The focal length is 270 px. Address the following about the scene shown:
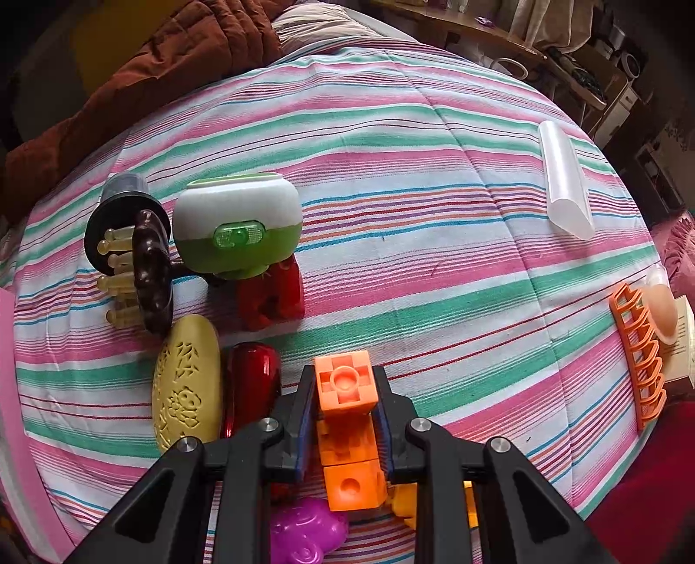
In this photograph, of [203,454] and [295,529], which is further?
[295,529]

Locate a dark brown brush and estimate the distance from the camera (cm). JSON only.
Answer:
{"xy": [139, 260], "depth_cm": 9.9}

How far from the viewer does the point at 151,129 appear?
217 millimetres

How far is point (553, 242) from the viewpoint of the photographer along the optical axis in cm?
16.9

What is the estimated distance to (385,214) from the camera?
17.3cm

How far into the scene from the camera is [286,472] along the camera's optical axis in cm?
6.2

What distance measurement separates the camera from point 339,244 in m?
0.166

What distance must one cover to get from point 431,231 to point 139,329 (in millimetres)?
212

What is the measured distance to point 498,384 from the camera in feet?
0.450

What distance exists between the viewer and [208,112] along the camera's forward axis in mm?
217

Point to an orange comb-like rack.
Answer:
(639,360)

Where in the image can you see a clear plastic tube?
(564, 198)

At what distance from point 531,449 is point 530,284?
0.116 m

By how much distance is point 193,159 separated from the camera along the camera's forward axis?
0.195m

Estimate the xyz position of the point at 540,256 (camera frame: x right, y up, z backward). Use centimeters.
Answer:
(15.6, 3.6, -16.5)

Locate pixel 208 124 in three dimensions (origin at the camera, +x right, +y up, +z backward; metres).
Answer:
(-0.141, 0.189, -0.210)

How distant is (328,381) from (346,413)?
0.015 m

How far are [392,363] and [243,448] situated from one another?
0.316 feet

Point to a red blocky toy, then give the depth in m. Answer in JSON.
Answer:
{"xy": [273, 295], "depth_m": 0.129}

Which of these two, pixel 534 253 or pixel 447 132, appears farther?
pixel 447 132

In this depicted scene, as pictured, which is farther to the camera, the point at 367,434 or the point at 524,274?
the point at 524,274
